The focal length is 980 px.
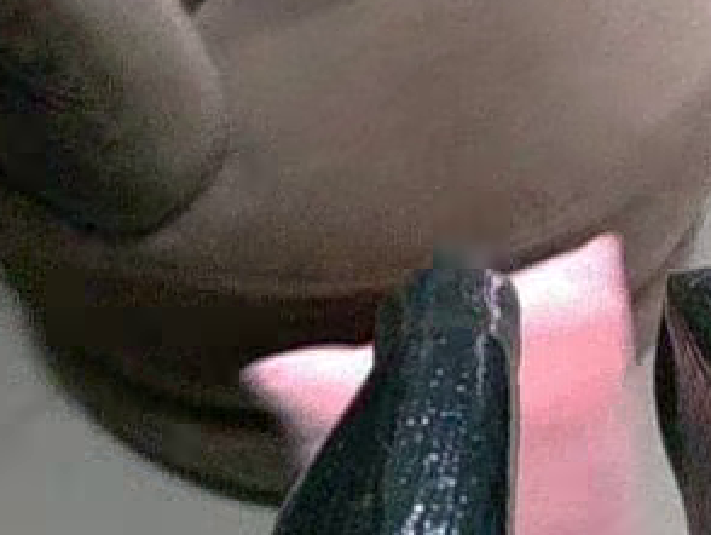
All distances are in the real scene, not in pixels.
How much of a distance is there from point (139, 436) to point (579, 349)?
479mm

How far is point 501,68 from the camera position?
0.783 meters

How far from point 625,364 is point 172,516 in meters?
0.470

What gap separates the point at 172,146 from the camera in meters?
0.696

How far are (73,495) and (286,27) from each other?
47.7 centimetres

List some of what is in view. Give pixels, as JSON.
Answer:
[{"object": "pink pillow", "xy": [571, 449]}]

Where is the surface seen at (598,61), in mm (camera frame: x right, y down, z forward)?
(201, -170, 790)

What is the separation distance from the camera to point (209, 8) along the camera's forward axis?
3.018 feet

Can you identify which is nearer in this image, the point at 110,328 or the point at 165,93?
the point at 165,93

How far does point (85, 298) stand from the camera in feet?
2.736

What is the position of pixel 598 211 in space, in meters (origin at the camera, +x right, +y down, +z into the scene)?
(0.185, -0.042, 0.731)

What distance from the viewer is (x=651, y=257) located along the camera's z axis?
821mm

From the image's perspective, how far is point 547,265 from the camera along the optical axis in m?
0.676

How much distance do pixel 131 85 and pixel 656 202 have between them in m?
0.410

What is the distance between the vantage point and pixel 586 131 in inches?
29.58

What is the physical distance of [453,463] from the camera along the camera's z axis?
6.4 cm
